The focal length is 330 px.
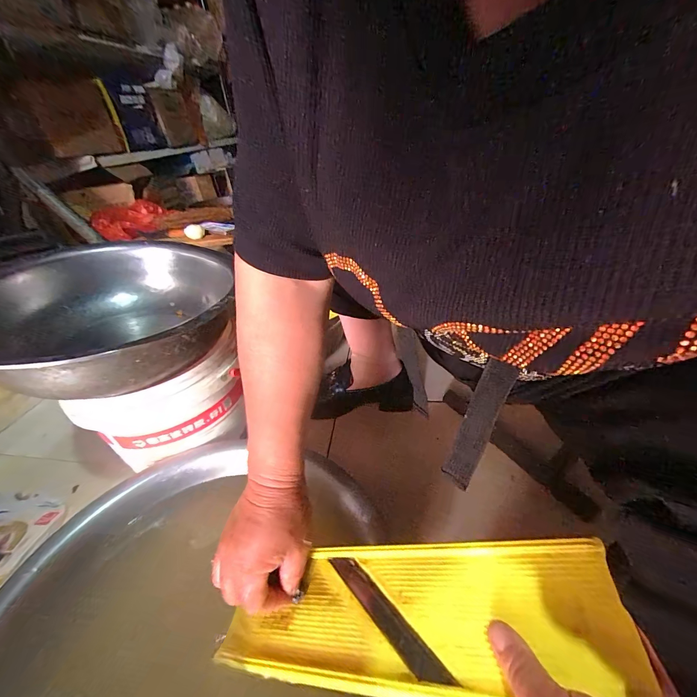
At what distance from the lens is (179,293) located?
57.7 cm

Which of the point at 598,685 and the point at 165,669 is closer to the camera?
the point at 598,685

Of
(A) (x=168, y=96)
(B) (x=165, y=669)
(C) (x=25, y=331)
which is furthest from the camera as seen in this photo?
(A) (x=168, y=96)

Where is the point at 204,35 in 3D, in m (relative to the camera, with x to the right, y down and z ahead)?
(-0.713, -1.545, 1.611)

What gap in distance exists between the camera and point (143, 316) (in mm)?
551

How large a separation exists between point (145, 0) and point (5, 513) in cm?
196.0

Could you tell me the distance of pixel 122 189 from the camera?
1232 mm

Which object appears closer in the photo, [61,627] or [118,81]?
[61,627]

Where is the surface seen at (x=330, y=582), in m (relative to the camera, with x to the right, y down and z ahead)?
(-0.018, 0.227, 0.317)

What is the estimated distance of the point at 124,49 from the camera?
131.6 centimetres

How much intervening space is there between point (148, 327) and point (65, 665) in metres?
0.416

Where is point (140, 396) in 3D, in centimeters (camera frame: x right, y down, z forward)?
(-24.6, 5.6, 38.5)

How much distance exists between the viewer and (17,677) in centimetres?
30.8

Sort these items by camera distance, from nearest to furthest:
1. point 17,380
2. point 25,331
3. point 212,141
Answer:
point 17,380 → point 25,331 → point 212,141

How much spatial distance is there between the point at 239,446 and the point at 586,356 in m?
0.453

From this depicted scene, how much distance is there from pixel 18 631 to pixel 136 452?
189mm

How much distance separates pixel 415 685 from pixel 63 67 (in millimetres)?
1760

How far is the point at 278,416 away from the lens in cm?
29.7

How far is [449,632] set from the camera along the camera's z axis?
245 mm

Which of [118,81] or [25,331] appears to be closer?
[25,331]

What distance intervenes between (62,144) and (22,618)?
1.351 metres

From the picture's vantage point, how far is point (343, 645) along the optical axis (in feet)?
0.906

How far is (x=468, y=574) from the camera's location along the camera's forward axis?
0.872ft
